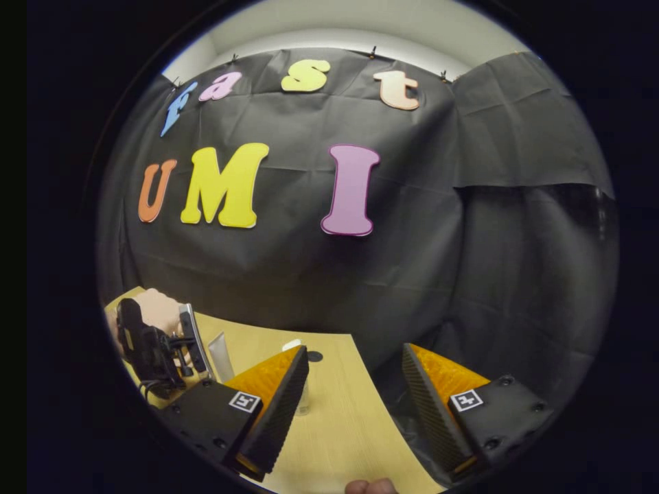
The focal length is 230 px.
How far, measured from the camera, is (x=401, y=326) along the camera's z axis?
76.8 cm

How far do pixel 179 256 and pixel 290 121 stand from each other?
0.68m

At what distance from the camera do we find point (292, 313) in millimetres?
742

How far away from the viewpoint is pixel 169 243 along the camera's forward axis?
2.265 feet

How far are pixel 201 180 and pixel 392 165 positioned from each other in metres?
0.68

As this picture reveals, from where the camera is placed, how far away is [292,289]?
737mm

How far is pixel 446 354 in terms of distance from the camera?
70.4 centimetres

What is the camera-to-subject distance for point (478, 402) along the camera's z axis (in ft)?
0.16

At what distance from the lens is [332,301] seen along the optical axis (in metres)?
0.75

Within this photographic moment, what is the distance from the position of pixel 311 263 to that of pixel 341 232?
5.98 inches

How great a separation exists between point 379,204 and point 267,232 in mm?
386

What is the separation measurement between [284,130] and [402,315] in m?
0.88

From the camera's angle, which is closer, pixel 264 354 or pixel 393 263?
pixel 264 354

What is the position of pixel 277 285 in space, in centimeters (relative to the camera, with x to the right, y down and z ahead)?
(-17.5, 14.0, 73.3)

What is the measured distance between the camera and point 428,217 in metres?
0.76

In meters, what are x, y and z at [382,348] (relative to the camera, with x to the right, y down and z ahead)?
(0.197, 0.443, 0.767)

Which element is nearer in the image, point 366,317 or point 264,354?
point 264,354

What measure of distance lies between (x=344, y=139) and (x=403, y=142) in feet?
0.72

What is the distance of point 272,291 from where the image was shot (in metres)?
0.73

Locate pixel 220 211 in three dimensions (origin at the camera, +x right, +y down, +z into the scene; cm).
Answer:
(-38.0, -14.6, 70.7)
